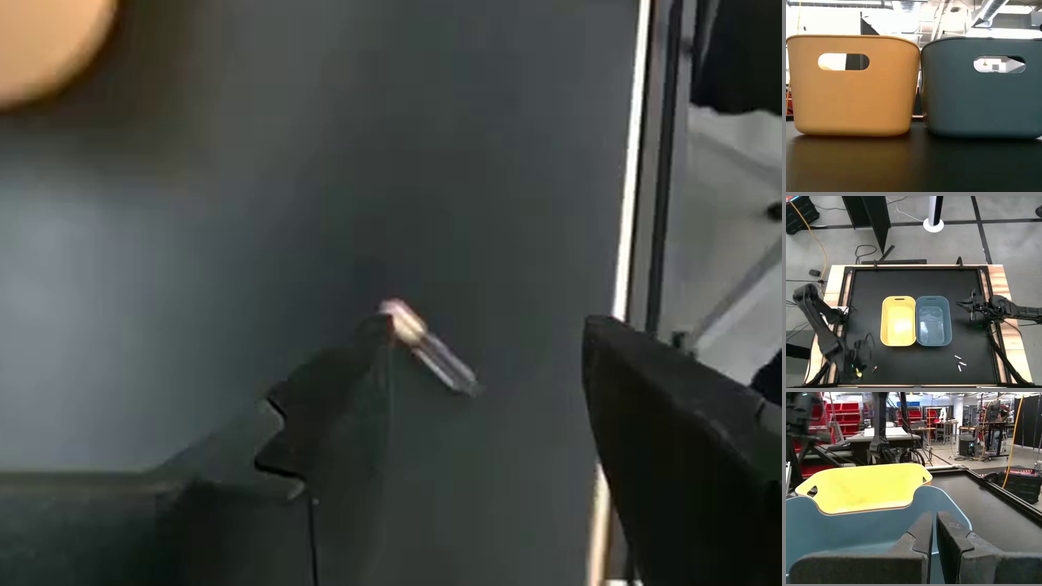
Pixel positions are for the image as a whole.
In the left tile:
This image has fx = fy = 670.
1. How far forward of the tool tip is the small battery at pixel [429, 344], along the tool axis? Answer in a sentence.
Along the gripper's pointing direction, the small battery at pixel [429, 344] lies ahead of the fingertips by 5.4 inches.
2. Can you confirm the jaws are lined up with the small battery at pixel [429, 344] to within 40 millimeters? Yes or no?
no
